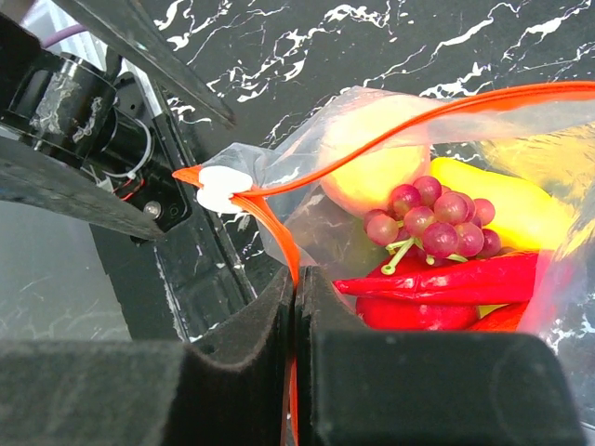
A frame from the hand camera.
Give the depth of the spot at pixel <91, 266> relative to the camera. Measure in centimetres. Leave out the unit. 42.9
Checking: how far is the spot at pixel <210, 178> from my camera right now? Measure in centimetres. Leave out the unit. 12.2
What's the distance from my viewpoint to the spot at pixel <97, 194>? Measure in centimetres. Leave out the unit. 14.0
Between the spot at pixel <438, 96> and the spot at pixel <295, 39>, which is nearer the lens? spot at pixel <438, 96>
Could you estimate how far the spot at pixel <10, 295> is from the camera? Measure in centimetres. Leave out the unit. 45.5
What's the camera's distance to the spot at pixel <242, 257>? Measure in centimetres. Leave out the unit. 38.0
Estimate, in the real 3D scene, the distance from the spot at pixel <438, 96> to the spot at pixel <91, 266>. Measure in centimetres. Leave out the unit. 38.3
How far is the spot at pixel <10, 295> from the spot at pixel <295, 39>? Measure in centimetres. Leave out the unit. 41.4
